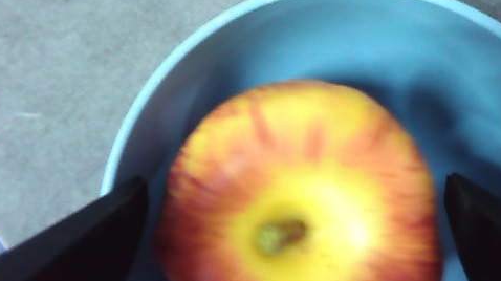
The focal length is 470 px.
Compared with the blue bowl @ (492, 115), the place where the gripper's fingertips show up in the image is lower.
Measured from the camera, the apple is 10.2 centimetres away.
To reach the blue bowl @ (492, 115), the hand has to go right.
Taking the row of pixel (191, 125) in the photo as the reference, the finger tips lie below it.
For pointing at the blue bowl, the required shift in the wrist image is up.
